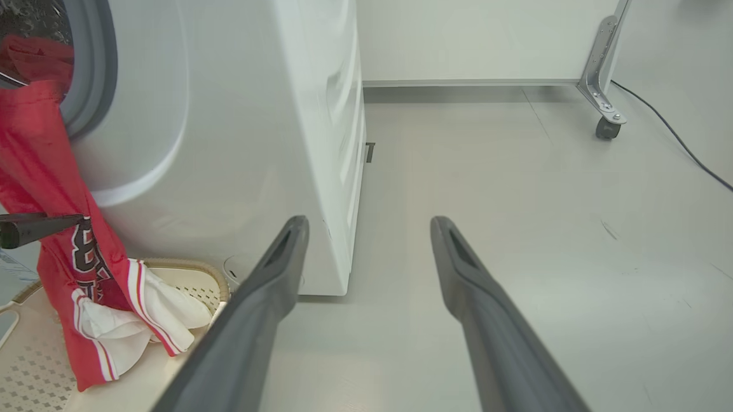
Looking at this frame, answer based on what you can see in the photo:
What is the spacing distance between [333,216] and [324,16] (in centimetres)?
20.0

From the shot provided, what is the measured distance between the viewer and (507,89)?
2.893 ft

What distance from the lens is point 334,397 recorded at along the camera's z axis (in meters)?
0.347

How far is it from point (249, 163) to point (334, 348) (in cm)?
26.1

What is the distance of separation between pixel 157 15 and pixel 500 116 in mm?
747

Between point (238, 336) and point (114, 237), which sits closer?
point (238, 336)

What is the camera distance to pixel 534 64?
0.742m

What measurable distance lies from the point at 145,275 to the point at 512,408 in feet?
1.248

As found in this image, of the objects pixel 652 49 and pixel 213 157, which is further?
pixel 652 49

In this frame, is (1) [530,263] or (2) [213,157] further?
(1) [530,263]

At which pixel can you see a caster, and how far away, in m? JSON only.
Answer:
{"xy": [608, 129], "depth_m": 0.670}

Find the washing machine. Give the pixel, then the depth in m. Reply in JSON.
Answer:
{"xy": [255, 127], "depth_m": 0.240}

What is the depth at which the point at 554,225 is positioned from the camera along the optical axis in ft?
1.725

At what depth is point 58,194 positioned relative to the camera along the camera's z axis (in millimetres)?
271

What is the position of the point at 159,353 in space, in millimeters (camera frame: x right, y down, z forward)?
(-270, 193, 384)

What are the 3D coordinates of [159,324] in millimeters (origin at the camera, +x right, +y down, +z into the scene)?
(-237, 135, 339)

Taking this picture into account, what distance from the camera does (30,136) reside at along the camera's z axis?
0.821 ft

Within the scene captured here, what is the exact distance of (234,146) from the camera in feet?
0.826

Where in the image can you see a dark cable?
[681,146]

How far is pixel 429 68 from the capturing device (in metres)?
0.759
